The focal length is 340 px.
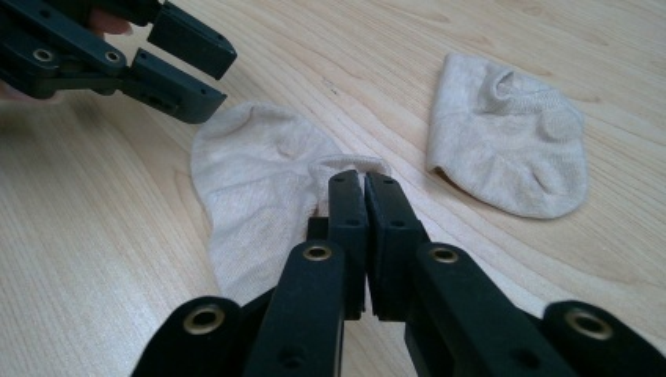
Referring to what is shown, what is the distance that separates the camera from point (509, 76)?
194mm

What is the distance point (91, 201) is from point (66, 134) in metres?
0.06

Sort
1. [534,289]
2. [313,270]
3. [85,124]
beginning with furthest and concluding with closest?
[85,124]
[534,289]
[313,270]

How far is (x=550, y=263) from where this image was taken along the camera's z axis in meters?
0.16

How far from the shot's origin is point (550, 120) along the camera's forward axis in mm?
181

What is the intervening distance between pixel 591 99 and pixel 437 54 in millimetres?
101

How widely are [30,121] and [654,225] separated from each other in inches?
14.10

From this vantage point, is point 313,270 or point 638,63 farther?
point 638,63

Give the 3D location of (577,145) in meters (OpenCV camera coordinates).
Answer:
(0.130, -0.023, 0.179)

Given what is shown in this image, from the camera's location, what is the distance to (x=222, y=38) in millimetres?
183

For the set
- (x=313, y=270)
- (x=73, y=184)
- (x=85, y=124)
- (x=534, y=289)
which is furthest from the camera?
(x=85, y=124)

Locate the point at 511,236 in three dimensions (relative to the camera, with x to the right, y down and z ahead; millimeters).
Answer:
(89, 23, 167)

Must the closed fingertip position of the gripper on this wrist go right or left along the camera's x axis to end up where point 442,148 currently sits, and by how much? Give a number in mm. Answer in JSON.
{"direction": "right", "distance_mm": 49}

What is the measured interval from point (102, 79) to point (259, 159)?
79 millimetres

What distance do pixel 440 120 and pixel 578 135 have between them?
7.2cm

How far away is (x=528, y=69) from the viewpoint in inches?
8.99

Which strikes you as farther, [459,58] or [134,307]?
[459,58]

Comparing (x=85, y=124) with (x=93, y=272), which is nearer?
(x=93, y=272)

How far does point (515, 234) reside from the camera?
16.8cm

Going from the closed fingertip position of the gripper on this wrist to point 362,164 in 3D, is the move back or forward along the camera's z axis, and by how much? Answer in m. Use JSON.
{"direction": "forward", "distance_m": 0.052}

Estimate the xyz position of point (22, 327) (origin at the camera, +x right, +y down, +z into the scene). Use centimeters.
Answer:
(-13.7, 6.1, 15.0)

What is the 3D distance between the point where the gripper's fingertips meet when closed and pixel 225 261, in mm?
68

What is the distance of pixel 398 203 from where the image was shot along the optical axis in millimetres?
88

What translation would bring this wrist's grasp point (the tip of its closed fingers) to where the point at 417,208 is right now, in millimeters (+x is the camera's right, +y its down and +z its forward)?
(35, 1, 64)

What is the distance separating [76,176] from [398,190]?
189mm

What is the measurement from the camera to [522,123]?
0.612 ft

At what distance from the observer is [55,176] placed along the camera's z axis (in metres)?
0.19
